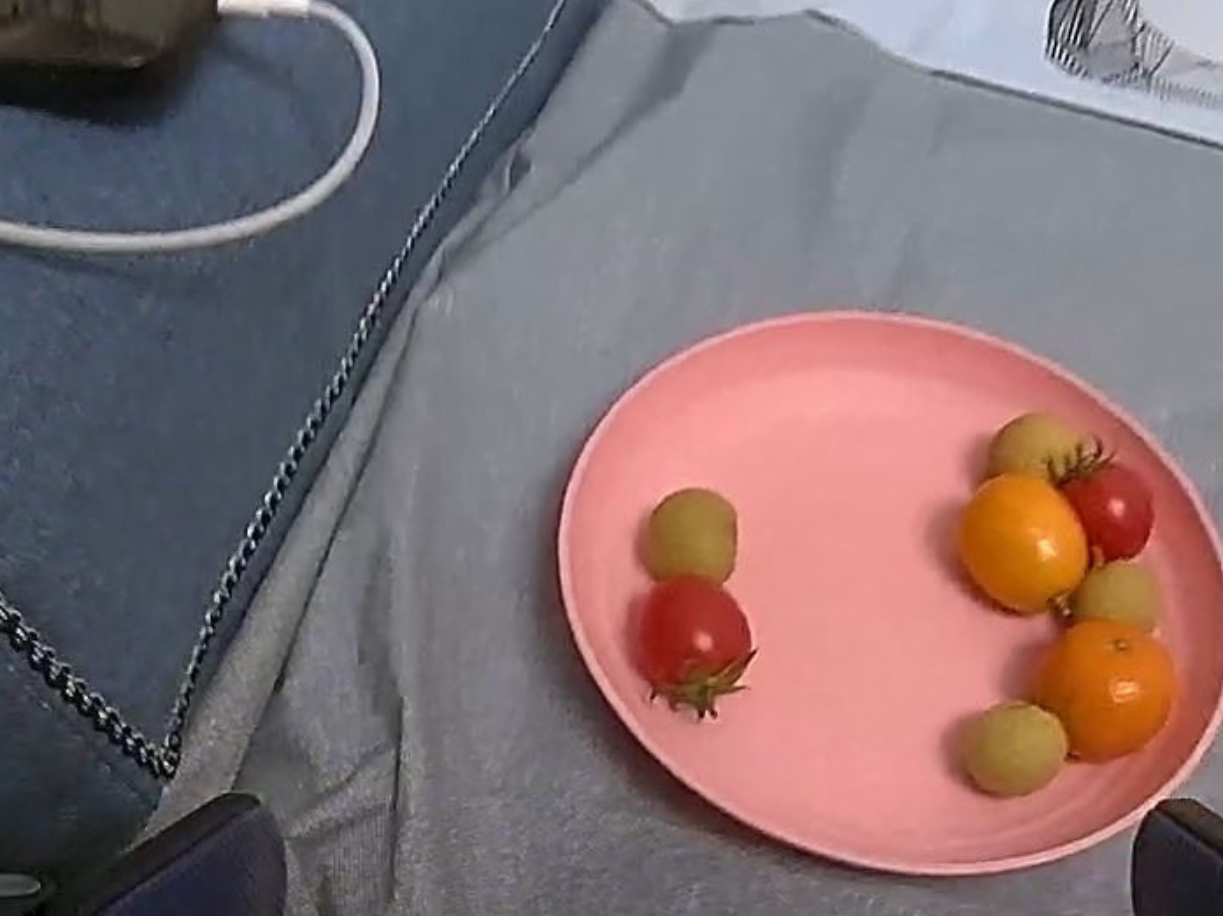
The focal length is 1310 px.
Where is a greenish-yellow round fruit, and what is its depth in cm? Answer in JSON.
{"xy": [1009, 750], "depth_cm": 33.6}
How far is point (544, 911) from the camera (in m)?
0.310
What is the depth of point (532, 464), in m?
0.389
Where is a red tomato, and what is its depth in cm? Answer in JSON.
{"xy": [686, 632], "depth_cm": 34.4}
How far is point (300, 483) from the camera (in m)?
0.366
